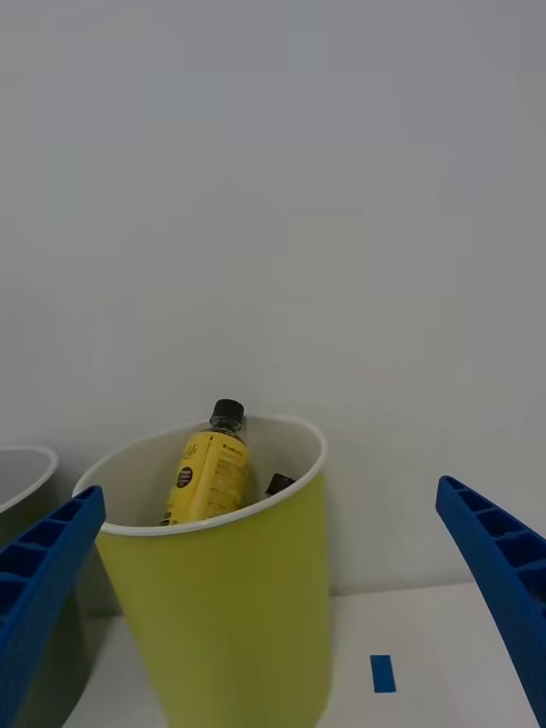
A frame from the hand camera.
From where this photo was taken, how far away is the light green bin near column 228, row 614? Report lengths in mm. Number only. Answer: 302
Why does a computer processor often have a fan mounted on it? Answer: The fan blows away heat so the processor doesn't get too hot while it works.
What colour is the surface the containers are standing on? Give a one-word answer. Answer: White
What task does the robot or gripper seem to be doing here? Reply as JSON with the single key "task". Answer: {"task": "putting a bottle into a bin or taking it out"}
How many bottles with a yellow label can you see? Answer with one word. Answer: One
